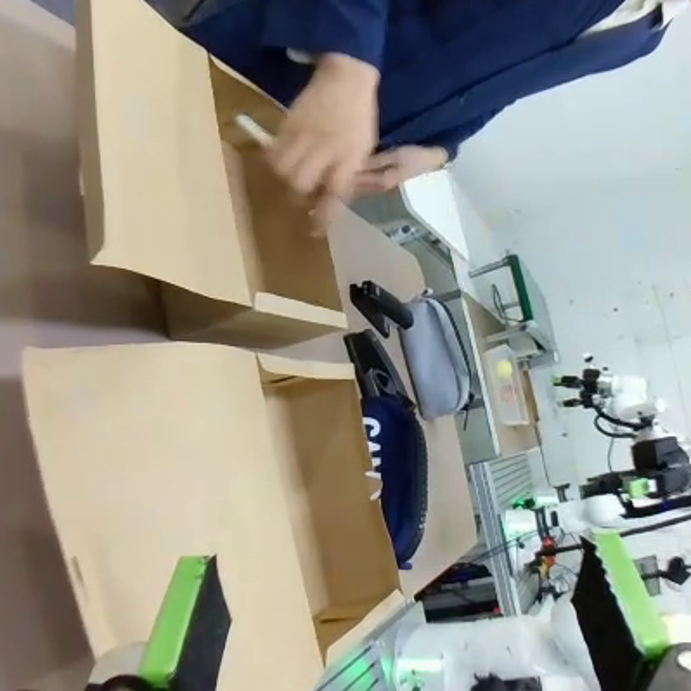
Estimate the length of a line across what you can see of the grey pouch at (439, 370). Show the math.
Real size: about 22.4 cm
Opposite edges: (420, 296), (451, 413)
Size in the image = sqrt((451 - 420)^2 + (413 - 296)^2) = 121 px
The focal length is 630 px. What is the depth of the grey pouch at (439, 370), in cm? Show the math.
Distance from the camera = focal length * real size / size in the image = 630 * 22.4 / 121 = 116.6 cm
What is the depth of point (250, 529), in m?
0.403
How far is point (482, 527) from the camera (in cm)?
216.5
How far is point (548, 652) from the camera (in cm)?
95.1
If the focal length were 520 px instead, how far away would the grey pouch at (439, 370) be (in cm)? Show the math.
Distance from the camera = focal length * real size / size in the image = 520 * 22.4 / 121 = 96.3 cm
